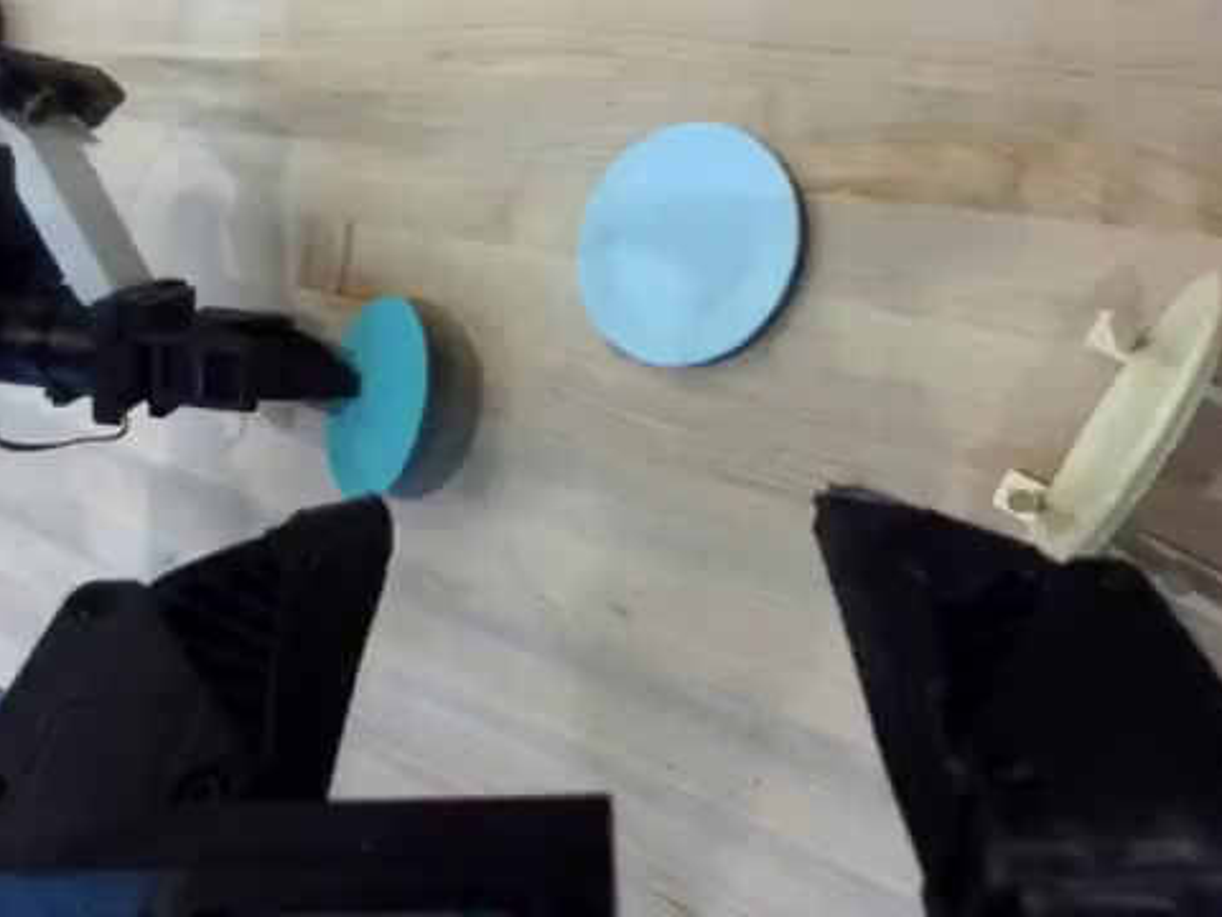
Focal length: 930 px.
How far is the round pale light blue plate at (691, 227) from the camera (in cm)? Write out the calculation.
True size ≈ 11.3 cm
Edges: (688, 126), (688, 365)
Size in the image = 365 - 126 = 239 px
Depth = focal length × true size / size in the image = 930 × 11.3 / 239 = 44.0 cm
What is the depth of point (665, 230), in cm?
44.6
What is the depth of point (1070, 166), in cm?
36.2
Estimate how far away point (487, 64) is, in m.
0.509
